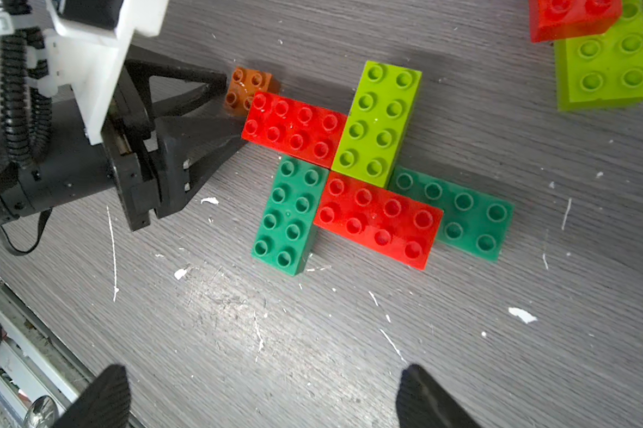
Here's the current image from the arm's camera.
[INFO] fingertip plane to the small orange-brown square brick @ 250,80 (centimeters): 20.6
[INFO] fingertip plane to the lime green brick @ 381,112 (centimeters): 13.6
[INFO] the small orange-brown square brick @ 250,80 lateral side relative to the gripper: left
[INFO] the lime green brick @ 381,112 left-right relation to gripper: right
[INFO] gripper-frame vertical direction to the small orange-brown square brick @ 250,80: up
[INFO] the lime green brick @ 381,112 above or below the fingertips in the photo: above
